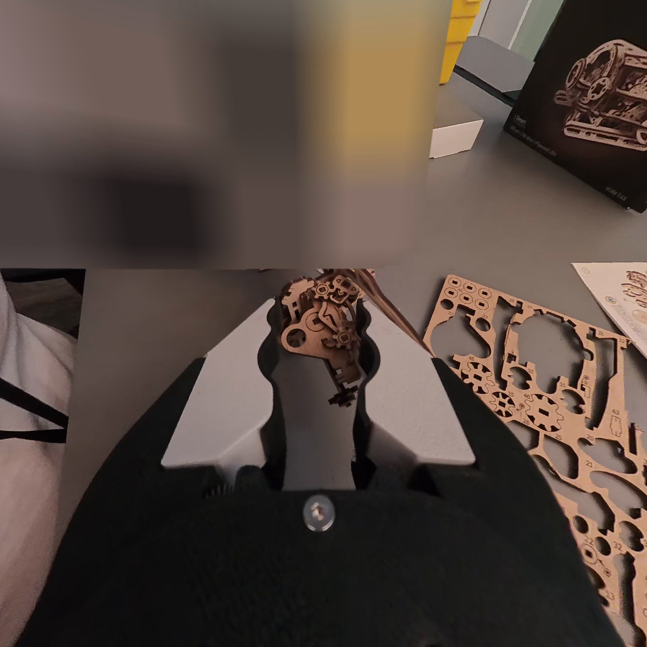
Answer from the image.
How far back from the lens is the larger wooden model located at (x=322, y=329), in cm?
13.7 cm

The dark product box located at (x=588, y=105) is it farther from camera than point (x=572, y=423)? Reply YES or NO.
YES

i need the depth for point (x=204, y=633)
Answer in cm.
3.8 cm

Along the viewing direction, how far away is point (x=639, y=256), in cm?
25.4 cm

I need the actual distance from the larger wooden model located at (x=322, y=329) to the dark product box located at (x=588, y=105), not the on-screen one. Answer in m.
0.396 m

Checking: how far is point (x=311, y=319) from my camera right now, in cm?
13.8 cm

